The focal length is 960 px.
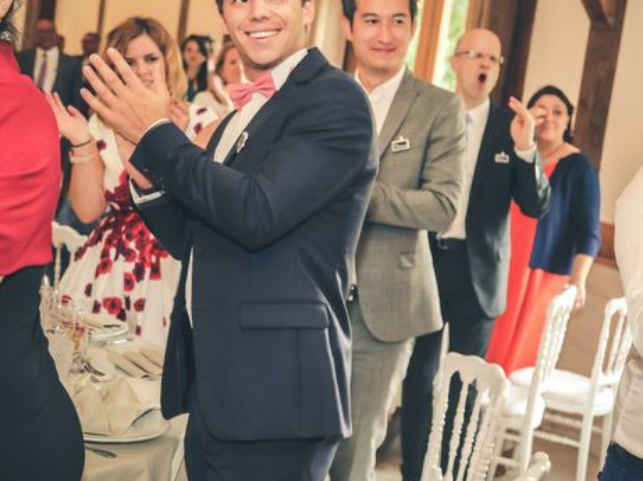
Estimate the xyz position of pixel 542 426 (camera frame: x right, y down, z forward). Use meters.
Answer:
(1.18, 0.99, 5.15)

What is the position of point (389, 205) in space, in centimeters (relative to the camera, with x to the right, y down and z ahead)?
(20, -10, 283)

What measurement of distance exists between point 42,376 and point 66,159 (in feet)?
8.99

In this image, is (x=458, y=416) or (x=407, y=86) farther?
(x=407, y=86)

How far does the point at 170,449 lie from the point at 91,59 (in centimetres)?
77

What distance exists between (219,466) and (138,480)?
0.19 m

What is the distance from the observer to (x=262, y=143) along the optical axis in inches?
66.8

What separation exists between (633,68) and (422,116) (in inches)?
103

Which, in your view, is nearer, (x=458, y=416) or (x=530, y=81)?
(x=458, y=416)

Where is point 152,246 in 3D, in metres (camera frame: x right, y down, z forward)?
(-0.53, 0.02, 3.04)

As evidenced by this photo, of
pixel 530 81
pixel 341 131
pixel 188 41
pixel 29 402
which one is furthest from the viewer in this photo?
pixel 188 41

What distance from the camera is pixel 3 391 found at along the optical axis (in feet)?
4.19

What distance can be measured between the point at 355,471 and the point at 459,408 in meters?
0.68

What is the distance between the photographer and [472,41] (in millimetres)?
3948

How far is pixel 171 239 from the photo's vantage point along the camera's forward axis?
1859 millimetres

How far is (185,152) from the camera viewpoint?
159 centimetres

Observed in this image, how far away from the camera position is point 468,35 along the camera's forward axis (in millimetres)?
3995

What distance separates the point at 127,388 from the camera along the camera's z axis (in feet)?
6.30

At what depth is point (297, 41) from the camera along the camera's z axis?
183cm

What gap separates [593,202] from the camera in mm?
4395

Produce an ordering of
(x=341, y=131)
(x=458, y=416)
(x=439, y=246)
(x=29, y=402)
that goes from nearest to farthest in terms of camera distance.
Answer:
1. (x=29, y=402)
2. (x=341, y=131)
3. (x=458, y=416)
4. (x=439, y=246)

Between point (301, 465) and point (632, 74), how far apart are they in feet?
13.4
